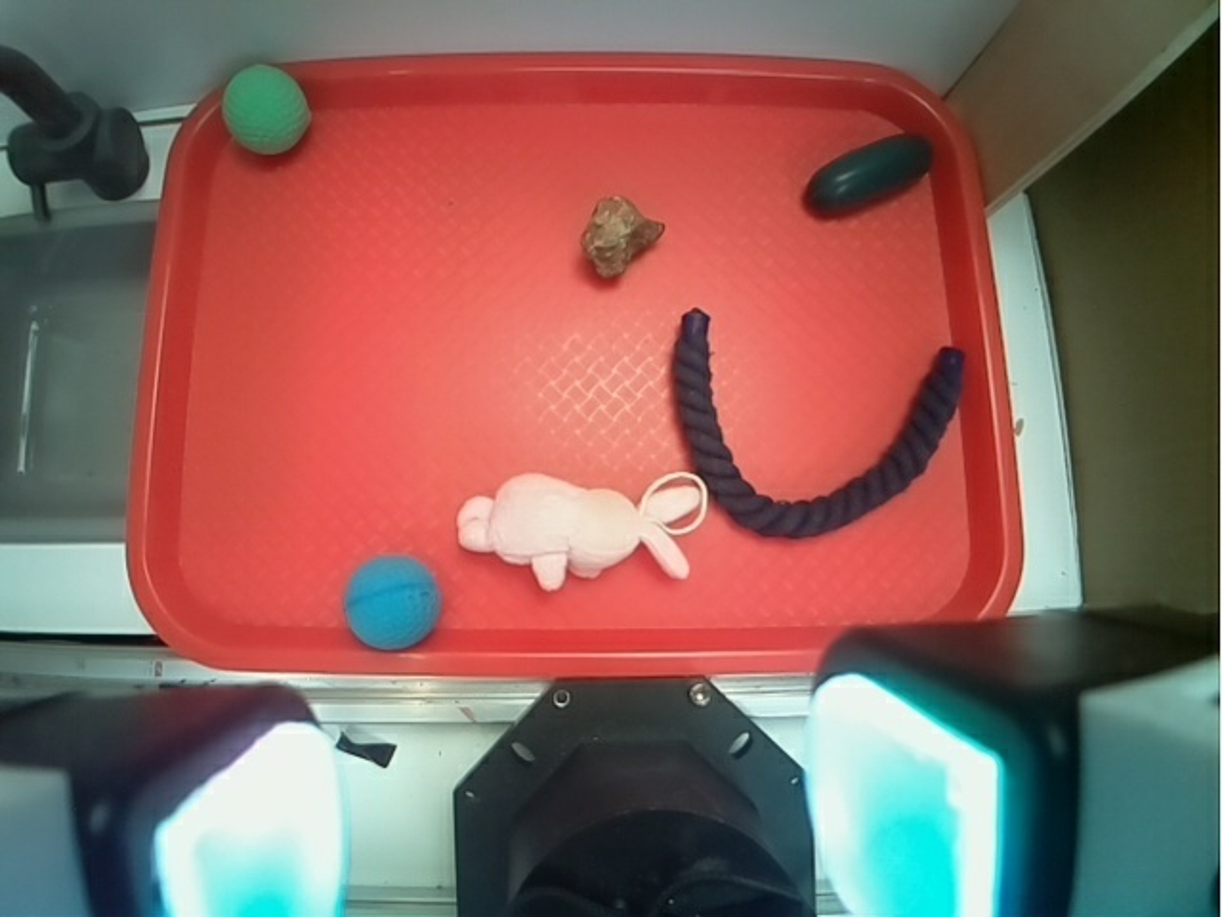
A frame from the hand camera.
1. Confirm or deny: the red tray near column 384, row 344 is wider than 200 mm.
yes
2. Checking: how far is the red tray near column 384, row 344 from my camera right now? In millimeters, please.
298
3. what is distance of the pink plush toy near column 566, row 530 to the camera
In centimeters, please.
26.3
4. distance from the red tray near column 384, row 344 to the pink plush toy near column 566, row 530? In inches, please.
5.0
